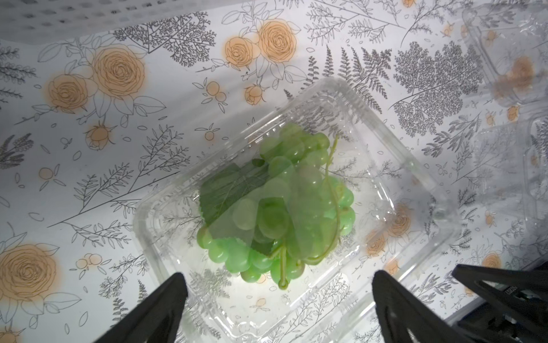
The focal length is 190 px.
the leaf near x=50, y=51 distance from fingertips (mm)	237
hand-frame displacement to the white basket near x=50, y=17 (mm)	178 to the left; 120 up; 123 forward
the container near x=406, y=224 forward offset from the gripper tips along the gripper's pointing direction (mm)	125
lateral correction for the container near x=406, y=224	right
